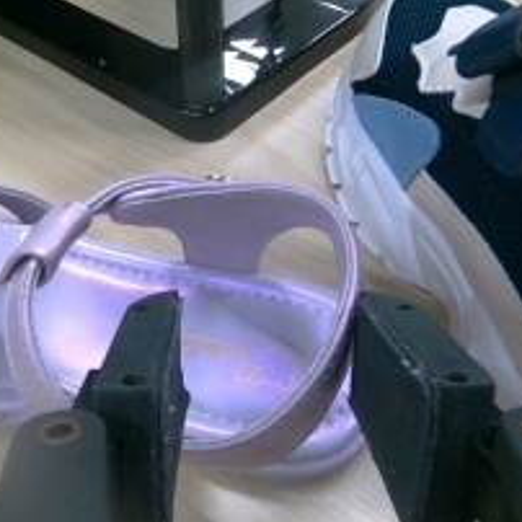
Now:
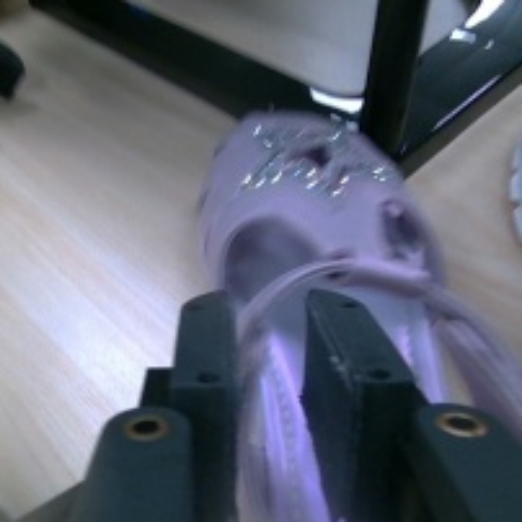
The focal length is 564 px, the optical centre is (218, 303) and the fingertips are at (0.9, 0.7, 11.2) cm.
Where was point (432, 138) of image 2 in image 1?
[257, 90]
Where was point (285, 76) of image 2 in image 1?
[123, 30]
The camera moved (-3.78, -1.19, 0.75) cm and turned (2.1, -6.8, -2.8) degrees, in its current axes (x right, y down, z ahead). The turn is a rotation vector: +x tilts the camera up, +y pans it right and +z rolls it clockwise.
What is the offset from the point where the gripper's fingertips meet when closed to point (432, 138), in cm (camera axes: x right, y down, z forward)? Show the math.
Match in image 1: (257, 90)
Lens distortion: small
Without the rotation = (257, 90) rotated by (-2.1, 6.8, 2.8) degrees = (334, 114)
Parallax in x = 334 - 432 = -98 px
Pixels from centre = 334 - 218 = 116 px
Depth = (focal length * move right - pixels from centre * move ahead) / parallax = (564 * (-3.78) - 116 * 0.75) / (-98) = (-2131.92 - 87) / (-98) = -2218.92 / (-98) = 22.6 cm
Right of the camera = (x - centre x) * depth / focal length = (432 - 218) * 22.6 / 564 = 8.6 cm
Down from the camera = (y - centre y) * depth / focal length = (138 - 303) * 22.6 / 564 = -6.6 cm
From the fingertips = (right, down, depth) - fingertips = (8.6, -6.6, 22.6) - (0.9, 0.7, 11.2) = (7.7, -7.3, 11.4) cm
Between the fingers? no
